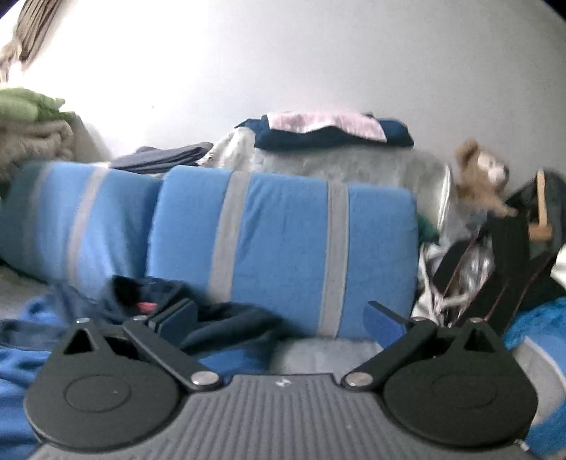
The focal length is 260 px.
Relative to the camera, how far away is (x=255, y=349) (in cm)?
38.9

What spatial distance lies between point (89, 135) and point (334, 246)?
1.048m

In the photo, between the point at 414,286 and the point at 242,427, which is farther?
the point at 414,286

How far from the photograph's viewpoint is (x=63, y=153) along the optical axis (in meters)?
0.748

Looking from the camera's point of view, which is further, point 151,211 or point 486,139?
point 486,139

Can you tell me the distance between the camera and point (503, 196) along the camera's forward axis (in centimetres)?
62.0

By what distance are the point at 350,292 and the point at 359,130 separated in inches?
14.86

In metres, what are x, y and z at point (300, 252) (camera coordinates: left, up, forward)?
(-0.036, -0.025, 0.497)

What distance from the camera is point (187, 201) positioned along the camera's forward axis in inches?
20.54

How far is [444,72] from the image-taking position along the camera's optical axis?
703 millimetres

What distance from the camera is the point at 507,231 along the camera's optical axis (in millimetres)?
423

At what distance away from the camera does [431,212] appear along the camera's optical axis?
622mm

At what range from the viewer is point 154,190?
0.562 metres

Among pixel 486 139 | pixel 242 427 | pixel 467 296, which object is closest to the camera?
pixel 242 427

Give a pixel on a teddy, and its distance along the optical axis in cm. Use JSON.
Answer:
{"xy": [481, 177], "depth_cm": 62.5}

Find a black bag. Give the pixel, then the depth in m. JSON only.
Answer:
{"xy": [498, 270], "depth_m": 0.381}

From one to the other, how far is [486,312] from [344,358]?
0.915 ft

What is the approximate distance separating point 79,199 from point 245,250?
1.438 feet

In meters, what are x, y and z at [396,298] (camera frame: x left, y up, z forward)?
(-0.233, -0.119, 0.492)
